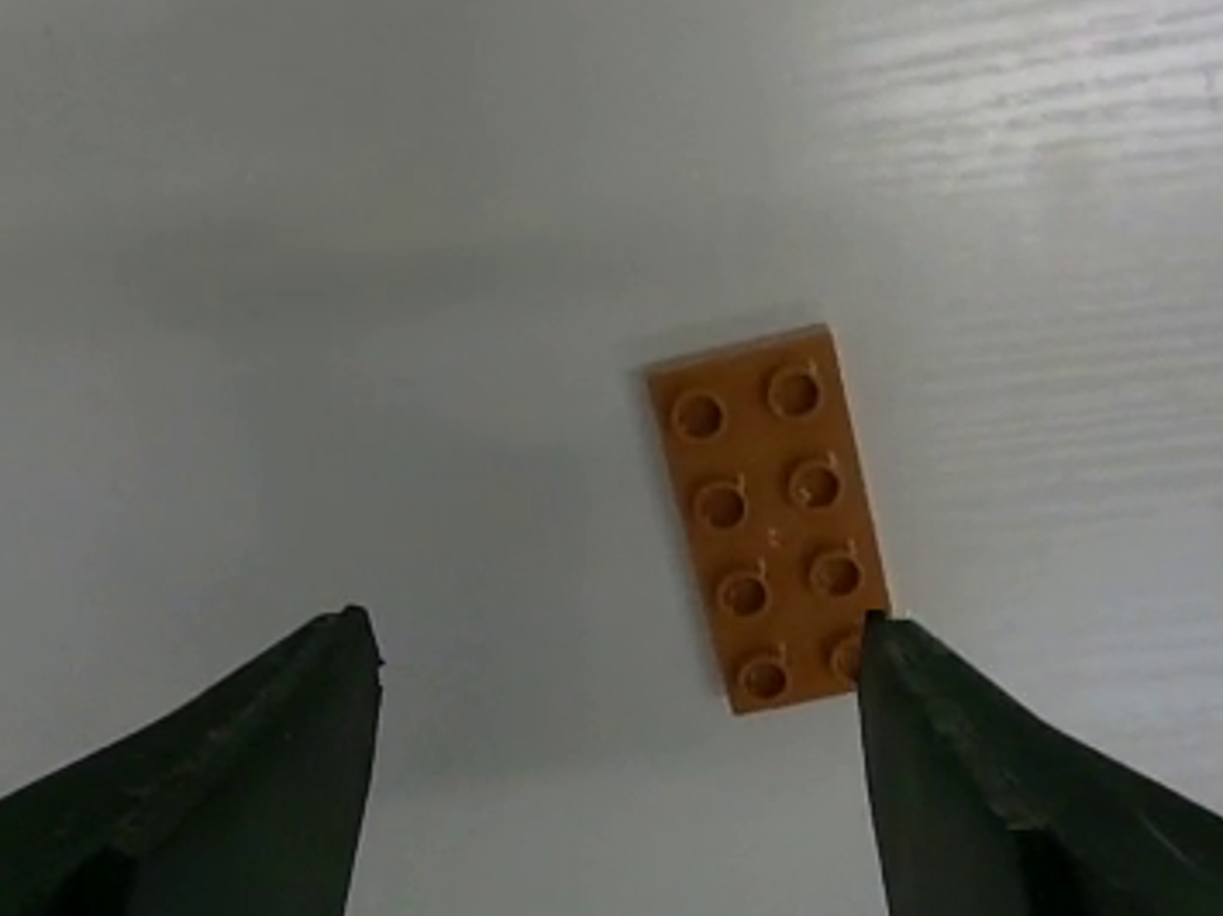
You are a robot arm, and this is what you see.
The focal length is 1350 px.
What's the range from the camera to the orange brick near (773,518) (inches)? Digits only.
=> 9.1
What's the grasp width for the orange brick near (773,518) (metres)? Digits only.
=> 0.032
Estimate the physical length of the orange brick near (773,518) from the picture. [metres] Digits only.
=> 0.064
